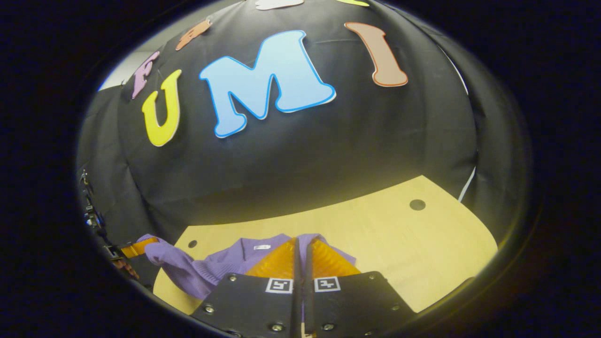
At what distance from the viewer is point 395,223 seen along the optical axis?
33.2 cm

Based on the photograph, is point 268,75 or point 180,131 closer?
point 268,75

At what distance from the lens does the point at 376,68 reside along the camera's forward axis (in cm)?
27.8

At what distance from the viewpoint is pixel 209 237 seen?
0.467 metres

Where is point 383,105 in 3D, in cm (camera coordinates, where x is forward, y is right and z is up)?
(33.9, 23.2, 21.5)

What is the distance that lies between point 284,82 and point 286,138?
0.548 feet

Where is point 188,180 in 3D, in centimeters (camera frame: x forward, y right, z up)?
(46.0, -43.1, -3.3)

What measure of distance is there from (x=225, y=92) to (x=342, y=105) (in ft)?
1.062

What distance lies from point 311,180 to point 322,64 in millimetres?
371

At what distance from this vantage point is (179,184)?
47.0 centimetres

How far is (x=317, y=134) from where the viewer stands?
0.374 metres

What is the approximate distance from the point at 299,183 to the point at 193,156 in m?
0.378

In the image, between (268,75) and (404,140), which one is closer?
(268,75)

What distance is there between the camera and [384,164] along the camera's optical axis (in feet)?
1.414

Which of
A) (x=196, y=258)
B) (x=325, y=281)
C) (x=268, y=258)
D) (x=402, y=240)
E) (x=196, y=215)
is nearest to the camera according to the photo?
(x=325, y=281)

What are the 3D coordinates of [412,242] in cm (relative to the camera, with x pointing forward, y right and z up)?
(25.0, 26.7, -19.0)

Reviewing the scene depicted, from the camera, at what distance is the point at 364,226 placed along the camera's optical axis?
14.42 inches

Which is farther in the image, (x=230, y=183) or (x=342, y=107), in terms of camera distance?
(x=230, y=183)

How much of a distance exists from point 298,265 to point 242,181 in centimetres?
40.5

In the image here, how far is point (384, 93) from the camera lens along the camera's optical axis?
1.051ft

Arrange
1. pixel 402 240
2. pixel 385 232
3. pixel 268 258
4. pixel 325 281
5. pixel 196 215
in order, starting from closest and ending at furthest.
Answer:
pixel 325 281 < pixel 268 258 < pixel 402 240 < pixel 385 232 < pixel 196 215

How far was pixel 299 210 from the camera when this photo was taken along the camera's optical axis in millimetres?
508

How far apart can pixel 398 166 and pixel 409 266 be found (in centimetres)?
36.8
